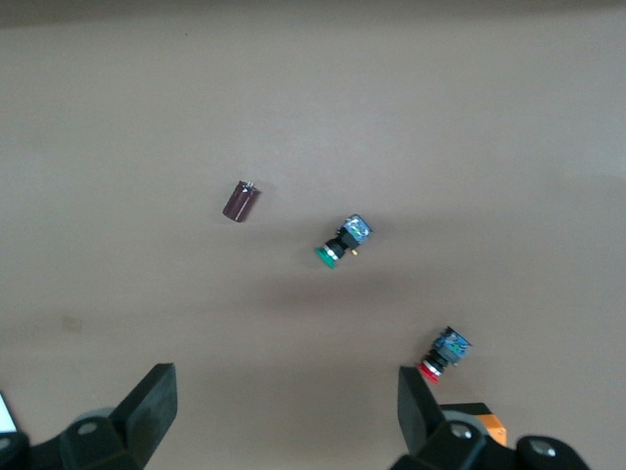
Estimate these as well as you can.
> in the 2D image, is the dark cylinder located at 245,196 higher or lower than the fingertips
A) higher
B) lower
A) higher
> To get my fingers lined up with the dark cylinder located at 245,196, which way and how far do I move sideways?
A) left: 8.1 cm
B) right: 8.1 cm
A) left: 8.1 cm
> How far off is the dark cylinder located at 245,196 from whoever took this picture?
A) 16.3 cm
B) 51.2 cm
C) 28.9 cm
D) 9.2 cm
B) 51.2 cm
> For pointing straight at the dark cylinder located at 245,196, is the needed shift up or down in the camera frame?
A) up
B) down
A) up
